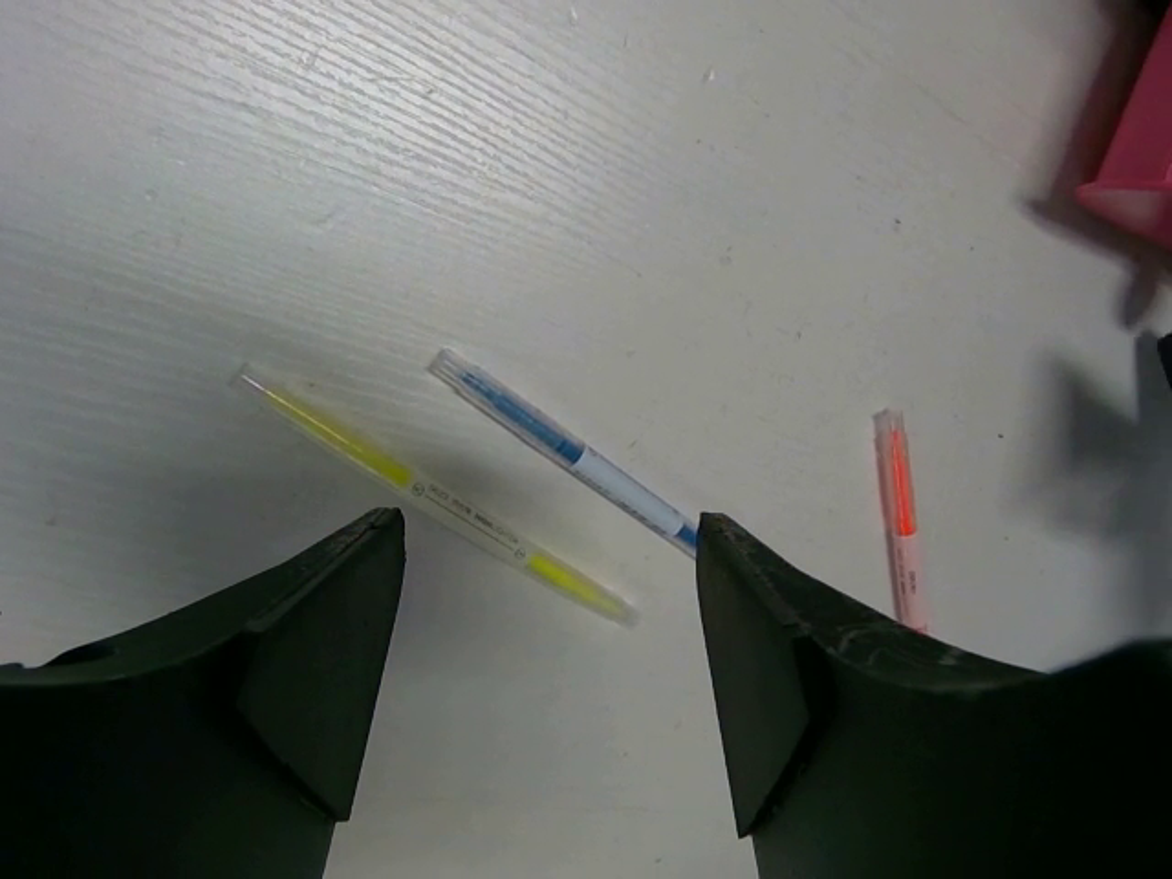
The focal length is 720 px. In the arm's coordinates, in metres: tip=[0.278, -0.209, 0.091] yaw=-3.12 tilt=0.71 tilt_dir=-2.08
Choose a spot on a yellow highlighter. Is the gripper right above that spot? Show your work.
Yellow highlighter: pixel (416, 489)
Going straight down, the gripper lands at: (452, 435)
Error right in the image ~ -0.011 m
Error up in the image ~ -0.016 m
Image right, in the arm's axes = (cos(yaw), sin(yaw)) = (cos(-3.12), sin(-3.12)) = (-1.000, -0.022)
Image up, in the arm's axes = (-sin(yaw), cos(yaw)) = (0.022, -1.000)
Move = error right * image right + error up * image up = -0.011 * (-1.000, -0.022) + (-0.016) * (0.022, -1.000) = (0.011, 0.016) m
New position = tip + move = (0.278, -0.209) + (0.011, 0.016) = (0.289, -0.193) m
Length of the move = sqrt(0.011**2 + 0.016**2) = 0.019 m
Lined up (within 0.02 m)? 0.019 < 0.02, so yes
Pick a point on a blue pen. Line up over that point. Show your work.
Blue pen: pixel (531, 425)
Going straight down, the gripper lands at: (452, 435)
Error right in the image ~ 0.025 m
Error up in the image ~ 0.001 m
Image right, in the arm's axes = (cos(yaw), sin(yaw)) = (cos(-3.12), sin(-3.12)) = (-1.000, -0.022)
Image up, in the arm's axes = (-sin(yaw), cos(yaw)) = (0.022, -1.000)
Move = error right * image right + error up * image up = 0.025 * (-1.000, -0.022) + 0.001 * (0.022, -1.000) = (-0.025, -0.002) m
New position = tip + move = (0.278, -0.209) + (-0.025, -0.002) = (0.253, -0.211) m
Length of the move = sqrt((-0.025)**2 + (-0.002)**2) = 0.025 m
Lined up to begin with (within 0.02 m)? 0.025 >= 0.02, so no
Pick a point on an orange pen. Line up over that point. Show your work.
Orange pen: pixel (898, 493)
Going straight down, the gripper lands at: (452, 435)
Error right in the image ~ 0.177 m
Error up in the image ~ -0.040 m
Image right, in the arm's axes = (cos(yaw), sin(yaw)) = (cos(-3.12), sin(-3.12)) = (-1.000, -0.022)
Image up, in the arm's axes = (-sin(yaw), cos(yaw)) = (0.022, -1.000)
Move = error right * image right + error up * image up = 0.177 * (-1.000, -0.022) + (-0.040) * (0.022, -1.000) = (-0.178, 0.036) m
New position = tip + move = (0.278, -0.209) + (-0.178, 0.036) = (0.100, -0.173) m
Length of the move = sqrt((-0.178)**2 + 0.036**2) = 0.182 m
Lined up to begin with (within 0.02 m)? 0.182 >= 0.02, so no
